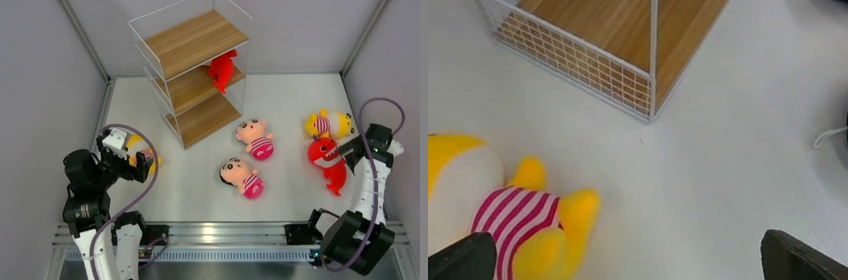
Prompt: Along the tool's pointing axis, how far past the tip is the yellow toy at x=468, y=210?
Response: 136 millimeters

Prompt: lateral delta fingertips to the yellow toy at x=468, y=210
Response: left 124 millimeters

